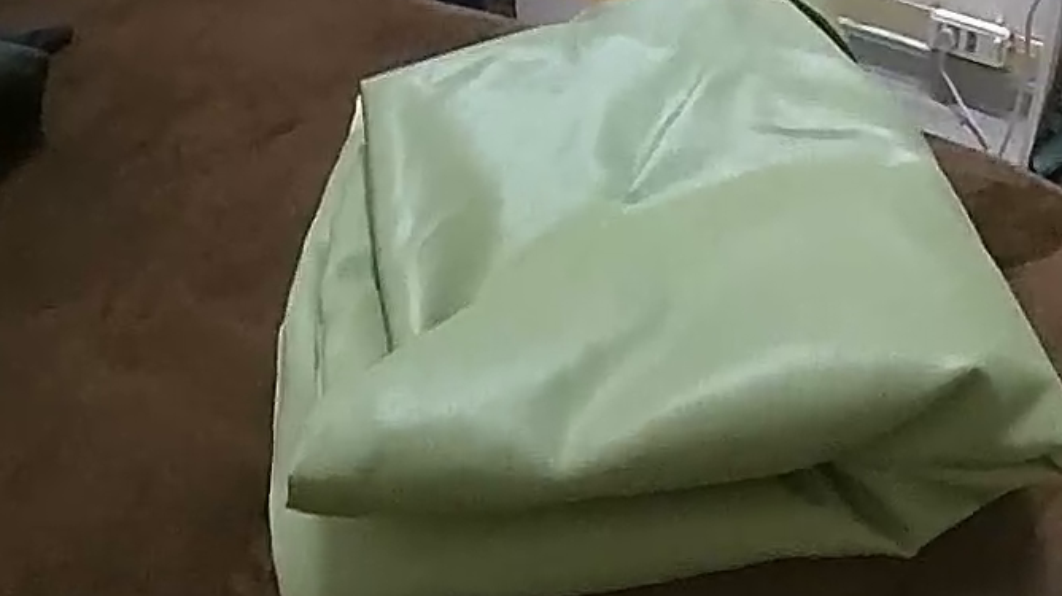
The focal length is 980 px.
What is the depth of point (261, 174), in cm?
54.4
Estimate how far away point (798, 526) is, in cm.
32.5
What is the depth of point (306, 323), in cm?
37.1
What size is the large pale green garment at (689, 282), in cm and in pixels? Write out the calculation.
Real size ≈ 27.0 cm
Edge pixels: (281, 338), (979, 244)
Size in the image = √((979 − 281)² + (338 − 244)²) = 704 px
